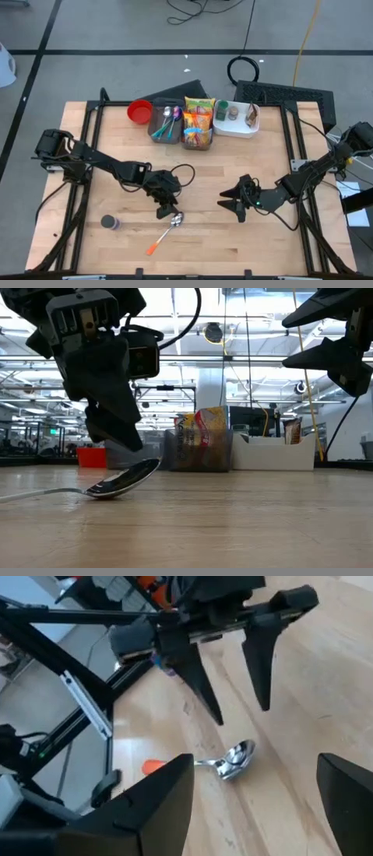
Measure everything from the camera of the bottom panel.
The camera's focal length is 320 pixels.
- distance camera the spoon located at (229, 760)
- 31.4 cm
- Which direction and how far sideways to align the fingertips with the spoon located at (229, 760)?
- Left by 0.6 cm
